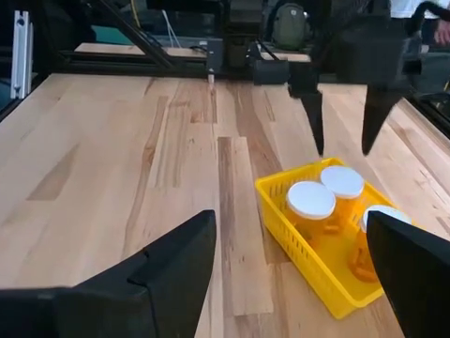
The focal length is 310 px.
[request] To line the hand up with the pill bottle seen at column 360, row 259, how far left or right, and how far up or down? No need to be exact.
[reply] Move 8 centimeters to the right and 13 centimeters down.
[request] How far away along the pointing direction is the basket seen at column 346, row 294 from the gripper fingertips? No need to be exact.
[reply] About 8 centimeters, forward only.
[request] Tell me how much farther the gripper must advance to line up with the white cap seen at column 310, row 198. No need to be exact.
[reply] 16 centimeters in the pointing direction.
[request] Left or right of the gripper: the white cap seen at column 310, row 198?
[reply] The white cap seen at column 310, row 198? right.
[request] up/down in my cam frame to face the basket
[reply] It has to go down to point at the basket.
[request] Quick check: fingertips to the pill bottle seen at column 360, row 259, along the approach axis, how far? No need to be exact.
[reply] The pill bottle seen at column 360, row 259: 15 centimeters.
[request] Quick one: lateral offset from the jaws to the basket? No need to be exact.
[reply] Should be 5 centimeters to the right.
